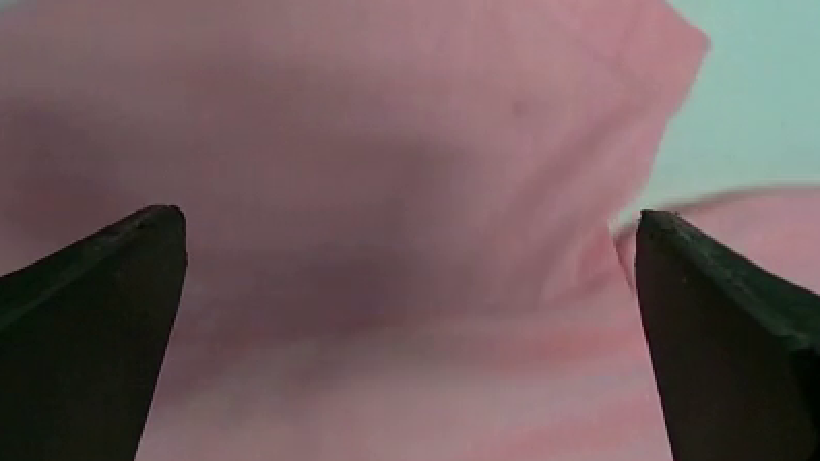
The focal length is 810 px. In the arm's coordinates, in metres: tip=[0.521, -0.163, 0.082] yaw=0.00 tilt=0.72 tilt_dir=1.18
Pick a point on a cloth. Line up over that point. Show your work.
Cloth: at (397, 85)
Going straight down, the gripper lands at: (336, 146)
Error right in the image ~ 0.017 m
Error up in the image ~ 0.015 m
Image right, in the arm's axes = (cos(yaw), sin(yaw)) = (cos(0.00), sin(0.00)) = (1.000, 0.000)
Image up, in the arm's axes = (-sin(yaw), cos(yaw)) = (0.000, 1.000)
Move = error right * image right + error up * image up = 0.017 * (1.000, 0.000) + 0.015 * (0.000, 1.000) = (0.017, 0.015) m
Goal = tip + move = (0.521, -0.163) + (0.017, 0.015) = (0.538, -0.148) m
Length of the move = sqrt(0.017**2 + 0.015**2) = 0.023 m
Lined up to begin with (within 0.02 m)? 0.023 >= 0.02, so no
